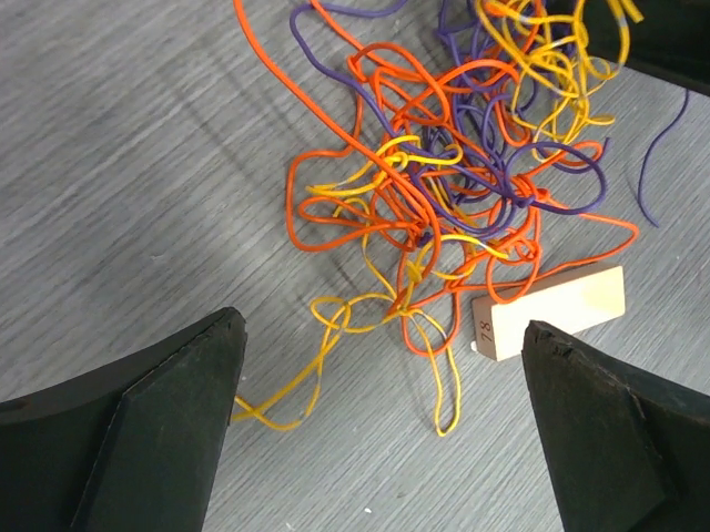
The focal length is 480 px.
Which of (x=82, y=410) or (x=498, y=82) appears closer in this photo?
(x=82, y=410)

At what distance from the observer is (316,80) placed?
16.9cm

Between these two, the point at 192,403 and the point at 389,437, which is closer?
the point at 192,403

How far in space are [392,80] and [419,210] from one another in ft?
0.168

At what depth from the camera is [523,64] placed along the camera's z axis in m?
0.171

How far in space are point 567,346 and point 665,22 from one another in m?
0.113

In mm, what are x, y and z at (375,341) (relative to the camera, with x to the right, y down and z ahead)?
(8, 30, 188)

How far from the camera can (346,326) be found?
18.3cm

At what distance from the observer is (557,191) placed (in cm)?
21.1

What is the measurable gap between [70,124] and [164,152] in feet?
0.085

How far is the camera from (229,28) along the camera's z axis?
15.7 centimetres

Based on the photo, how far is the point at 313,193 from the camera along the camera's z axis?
0.562 ft

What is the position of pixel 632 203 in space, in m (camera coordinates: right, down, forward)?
(0.139, -0.031, 0.229)

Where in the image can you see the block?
(549, 310)

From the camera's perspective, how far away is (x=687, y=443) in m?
0.063

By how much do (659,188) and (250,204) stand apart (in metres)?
0.205

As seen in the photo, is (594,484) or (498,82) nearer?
(594,484)

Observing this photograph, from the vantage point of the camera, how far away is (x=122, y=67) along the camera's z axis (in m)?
0.149

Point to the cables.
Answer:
(455, 177)
